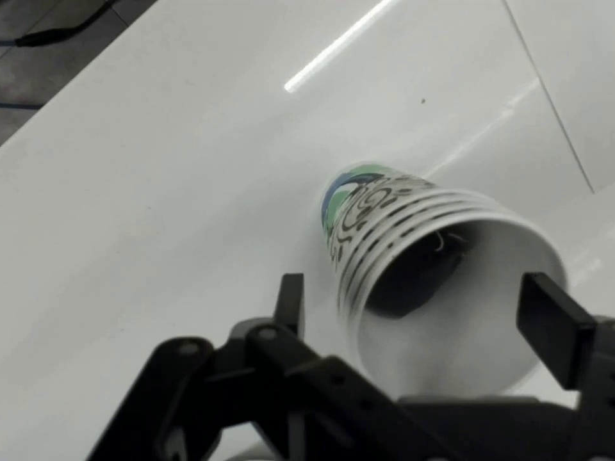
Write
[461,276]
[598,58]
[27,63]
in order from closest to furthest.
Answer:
[461,276] → [598,58] → [27,63]

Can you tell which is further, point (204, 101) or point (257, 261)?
point (257, 261)

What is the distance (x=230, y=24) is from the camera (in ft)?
0.81

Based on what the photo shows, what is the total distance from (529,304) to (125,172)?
0.708 ft

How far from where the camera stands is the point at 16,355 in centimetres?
29.8

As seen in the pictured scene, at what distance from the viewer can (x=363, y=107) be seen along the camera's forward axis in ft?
0.90

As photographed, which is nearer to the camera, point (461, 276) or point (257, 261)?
point (461, 276)

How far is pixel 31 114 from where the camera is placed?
41.18 inches

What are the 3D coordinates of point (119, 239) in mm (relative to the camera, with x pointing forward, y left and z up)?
(281, 110, -5)

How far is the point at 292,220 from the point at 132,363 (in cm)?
14.3

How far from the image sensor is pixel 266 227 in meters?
0.29

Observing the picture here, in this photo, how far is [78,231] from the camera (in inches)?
10.83

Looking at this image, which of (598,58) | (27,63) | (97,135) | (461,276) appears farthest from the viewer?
(27,63)

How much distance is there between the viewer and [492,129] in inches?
11.40

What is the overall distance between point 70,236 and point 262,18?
162 mm

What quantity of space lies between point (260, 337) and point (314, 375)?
0.03 m

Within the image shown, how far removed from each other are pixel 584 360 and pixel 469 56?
0.665ft

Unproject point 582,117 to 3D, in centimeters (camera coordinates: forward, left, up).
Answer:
(29.6, -17.8, 7.3)

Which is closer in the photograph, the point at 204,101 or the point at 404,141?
the point at 204,101

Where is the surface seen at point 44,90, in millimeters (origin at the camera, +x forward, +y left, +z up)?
(1034, 560, 299)

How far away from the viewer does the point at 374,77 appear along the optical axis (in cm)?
26.7

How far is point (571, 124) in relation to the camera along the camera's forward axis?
0.973 feet
